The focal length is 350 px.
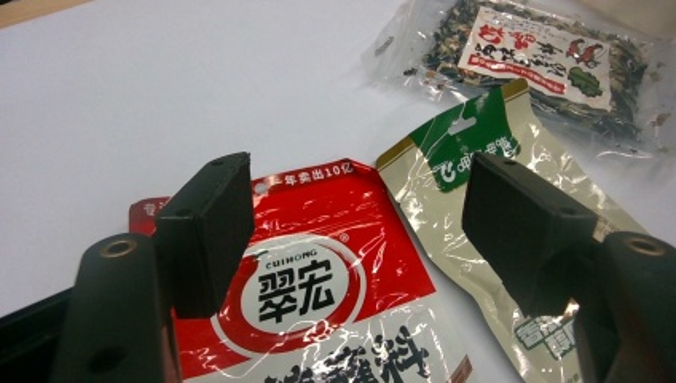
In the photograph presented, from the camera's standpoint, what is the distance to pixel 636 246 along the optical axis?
0.068 metres

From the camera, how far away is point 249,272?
0.632 ft

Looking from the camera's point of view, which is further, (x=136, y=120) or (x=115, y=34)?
(x=115, y=34)

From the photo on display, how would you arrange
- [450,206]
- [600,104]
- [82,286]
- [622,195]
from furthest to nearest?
[600,104] > [622,195] > [450,206] > [82,286]

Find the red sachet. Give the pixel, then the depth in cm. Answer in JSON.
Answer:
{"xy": [319, 319], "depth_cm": 18.4}

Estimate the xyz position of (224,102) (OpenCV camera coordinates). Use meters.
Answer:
(-0.088, -0.069, 0.266)

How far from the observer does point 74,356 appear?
5.0 centimetres

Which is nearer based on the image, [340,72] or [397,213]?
[397,213]

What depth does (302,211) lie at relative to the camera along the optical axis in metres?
0.212

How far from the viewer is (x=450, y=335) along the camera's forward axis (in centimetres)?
18.4

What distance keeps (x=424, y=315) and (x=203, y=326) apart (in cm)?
11.8

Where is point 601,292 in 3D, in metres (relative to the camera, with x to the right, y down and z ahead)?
(0.049, 0.019, 0.064)

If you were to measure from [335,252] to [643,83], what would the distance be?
302mm

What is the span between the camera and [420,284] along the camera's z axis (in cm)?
19.9

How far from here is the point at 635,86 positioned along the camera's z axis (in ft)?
0.940

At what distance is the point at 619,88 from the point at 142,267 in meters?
0.354

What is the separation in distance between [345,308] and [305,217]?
0.190 feet

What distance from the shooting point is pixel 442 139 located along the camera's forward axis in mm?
222
